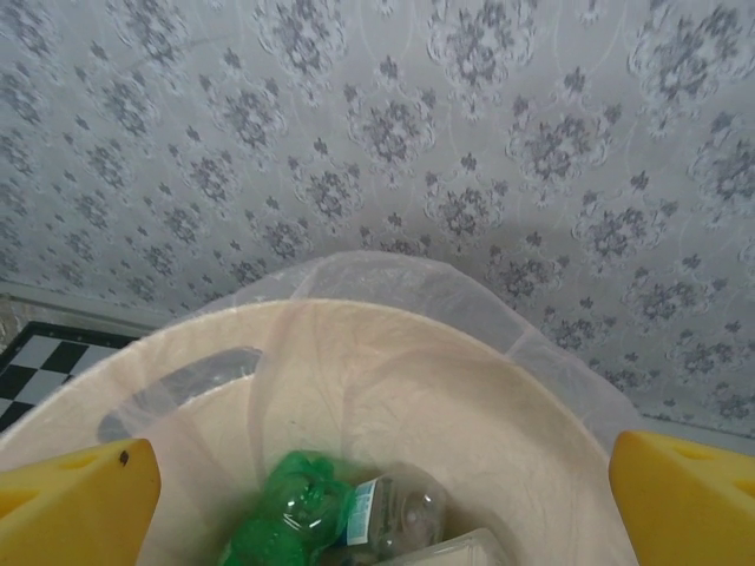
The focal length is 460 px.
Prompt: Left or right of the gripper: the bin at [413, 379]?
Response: right

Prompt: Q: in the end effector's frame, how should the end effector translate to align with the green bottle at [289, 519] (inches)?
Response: left 2.3 inches and down 7.7 inches

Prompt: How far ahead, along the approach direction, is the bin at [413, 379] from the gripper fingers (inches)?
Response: 5.2 inches

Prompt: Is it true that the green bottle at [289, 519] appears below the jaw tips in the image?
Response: yes

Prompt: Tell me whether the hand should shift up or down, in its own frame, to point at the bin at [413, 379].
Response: down

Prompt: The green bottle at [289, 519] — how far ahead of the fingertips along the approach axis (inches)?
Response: 5.3 inches

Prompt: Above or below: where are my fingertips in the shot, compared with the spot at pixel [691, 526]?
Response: above

